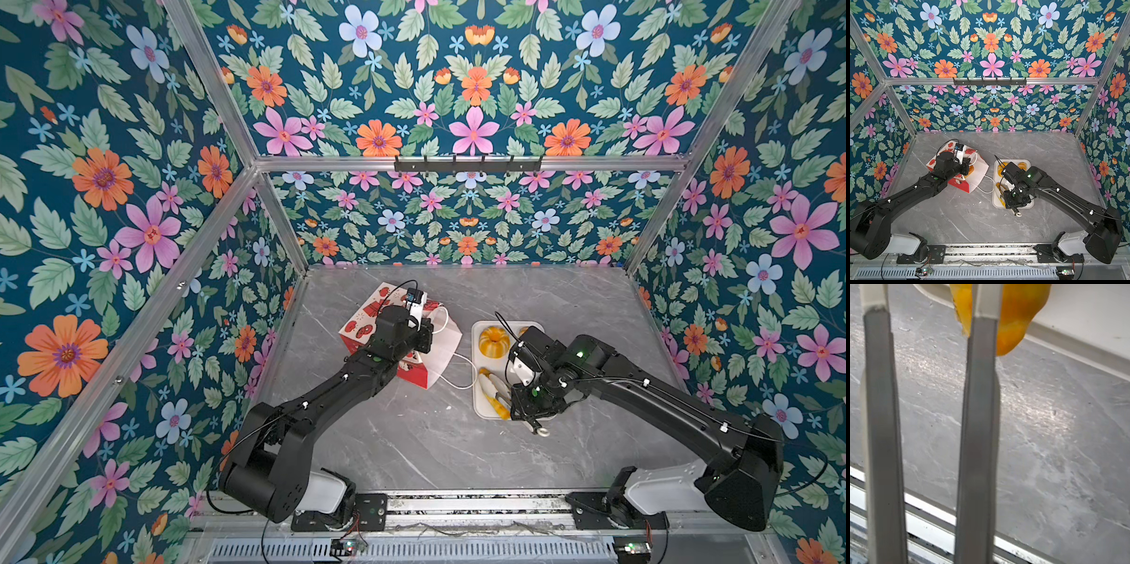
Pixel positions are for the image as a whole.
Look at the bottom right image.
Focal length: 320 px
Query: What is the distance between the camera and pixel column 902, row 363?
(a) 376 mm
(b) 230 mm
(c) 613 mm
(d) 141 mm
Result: b
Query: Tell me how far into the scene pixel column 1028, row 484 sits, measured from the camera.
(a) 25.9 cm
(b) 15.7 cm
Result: a
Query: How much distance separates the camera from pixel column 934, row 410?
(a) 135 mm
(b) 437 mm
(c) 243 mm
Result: c
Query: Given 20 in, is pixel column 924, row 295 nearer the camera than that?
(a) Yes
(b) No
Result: a
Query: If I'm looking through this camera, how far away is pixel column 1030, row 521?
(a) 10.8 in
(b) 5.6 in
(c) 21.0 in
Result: a
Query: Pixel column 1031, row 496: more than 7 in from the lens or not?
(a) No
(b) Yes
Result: b
